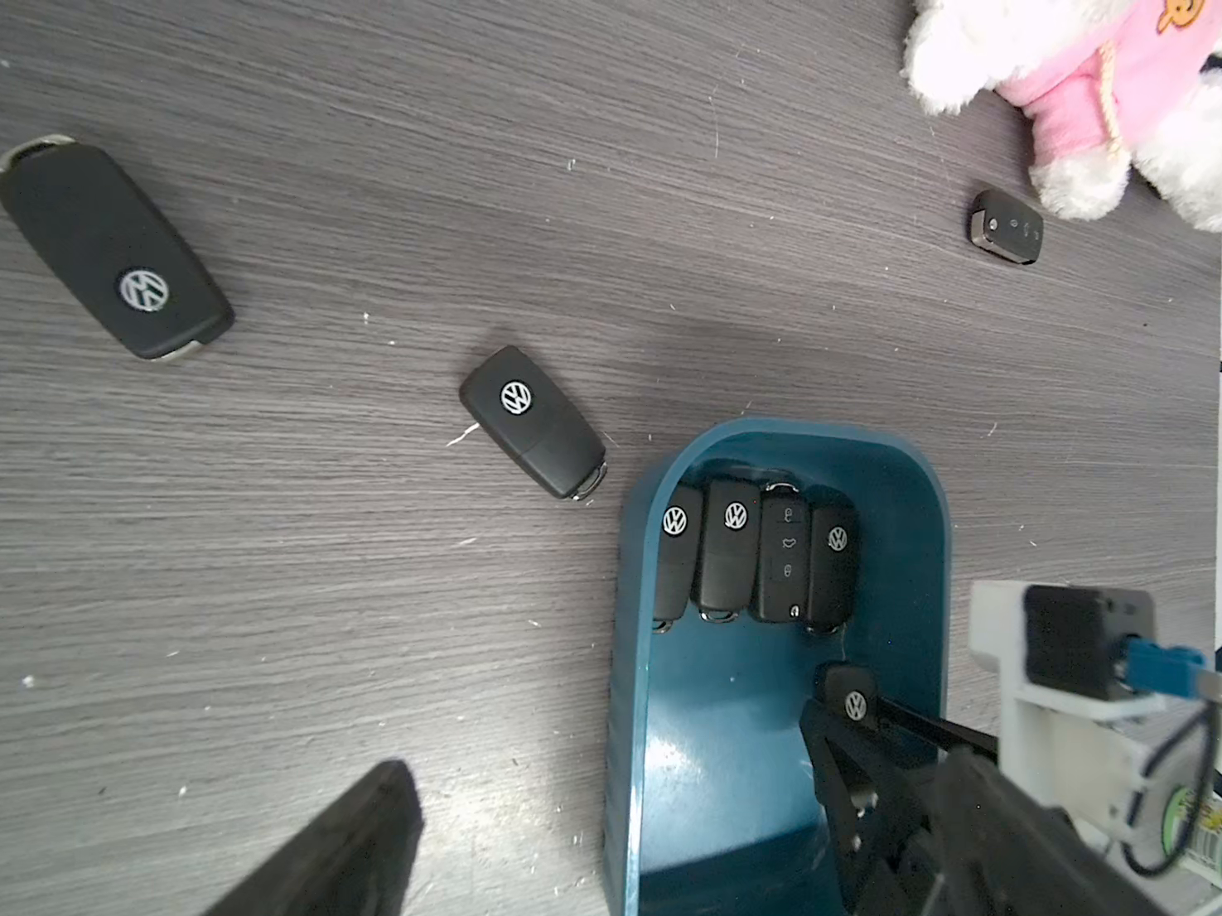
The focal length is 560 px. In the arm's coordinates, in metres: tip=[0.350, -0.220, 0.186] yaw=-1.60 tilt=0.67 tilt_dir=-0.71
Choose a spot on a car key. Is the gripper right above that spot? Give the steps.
Car key: at (95, 229)
Going straight down, the gripper lands at: (498, 614)
Offset right in the picture ≈ -0.131 m
Offset up in the picture ≈ 0.129 m
Picture right, in the arm's axes = (cos(yaw), sin(yaw)) = (cos(-1.60), sin(-1.60)) = (-0.029, -1.000)
Picture up, in the arm's axes = (-sin(yaw), cos(yaw)) = (1.000, -0.029)
Move = offset right × picture right + offset up × picture up = -0.131 × (-0.029, -1.000) + 0.129 × (1.000, -0.029) = (0.133, 0.127) m
Goal = tip + move = (0.350, -0.220) + (0.133, 0.127) = (0.483, -0.093) m
Distance to move = √(0.133² + 0.127²) = 0.184 m
Lined up (within 0.02 m)? 0.184 ≥ 0.02, so no
